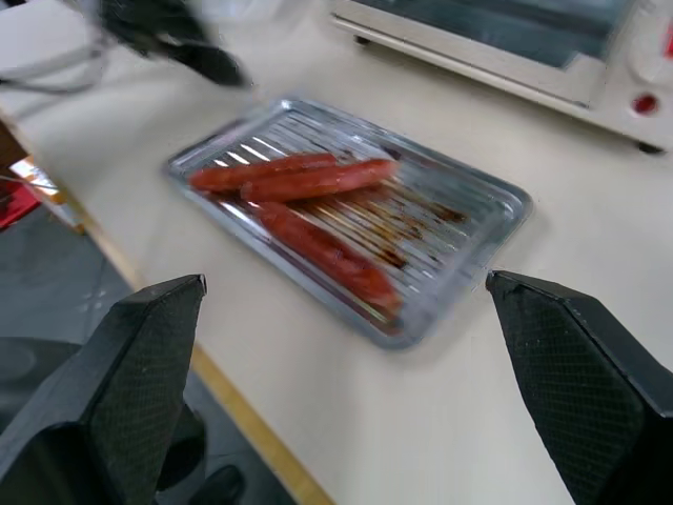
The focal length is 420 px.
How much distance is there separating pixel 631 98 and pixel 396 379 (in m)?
0.24

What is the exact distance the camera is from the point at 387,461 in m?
0.17

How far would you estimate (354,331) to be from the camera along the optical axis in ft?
0.68

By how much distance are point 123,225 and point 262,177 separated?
0.10 metres

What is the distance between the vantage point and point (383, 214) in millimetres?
264

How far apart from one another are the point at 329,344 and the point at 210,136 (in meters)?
0.22

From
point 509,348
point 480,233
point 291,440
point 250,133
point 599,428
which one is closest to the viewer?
point 599,428

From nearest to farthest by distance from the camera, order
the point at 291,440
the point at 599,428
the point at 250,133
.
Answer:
the point at 599,428
the point at 291,440
the point at 250,133

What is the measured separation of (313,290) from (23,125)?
35.7cm

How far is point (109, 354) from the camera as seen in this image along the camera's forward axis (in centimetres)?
6.4

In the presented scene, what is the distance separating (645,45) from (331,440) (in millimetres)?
282

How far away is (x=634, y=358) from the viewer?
62 mm

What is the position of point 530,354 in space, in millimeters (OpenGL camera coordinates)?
(41, -21, -84)

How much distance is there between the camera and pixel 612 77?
10.41 inches

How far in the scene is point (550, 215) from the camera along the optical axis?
248 millimetres

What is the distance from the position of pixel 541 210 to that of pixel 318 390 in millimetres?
171

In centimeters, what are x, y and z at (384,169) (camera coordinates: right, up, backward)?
(3.6, 5.5, -28.1)

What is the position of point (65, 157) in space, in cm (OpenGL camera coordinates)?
(-22.6, 8.1, -35.1)

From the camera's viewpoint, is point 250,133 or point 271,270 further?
point 250,133

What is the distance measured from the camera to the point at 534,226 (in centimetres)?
24.3

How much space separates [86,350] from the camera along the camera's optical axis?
65 millimetres

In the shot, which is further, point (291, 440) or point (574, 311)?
point (291, 440)

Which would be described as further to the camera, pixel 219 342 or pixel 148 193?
pixel 148 193
